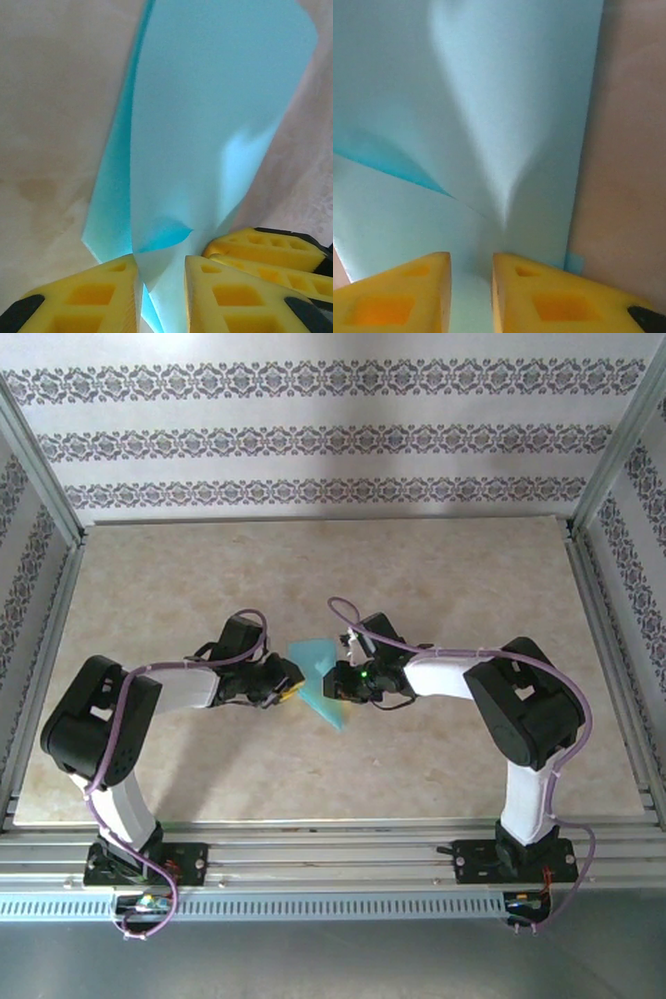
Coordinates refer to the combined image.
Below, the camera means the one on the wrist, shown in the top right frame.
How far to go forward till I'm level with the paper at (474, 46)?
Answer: 18 mm
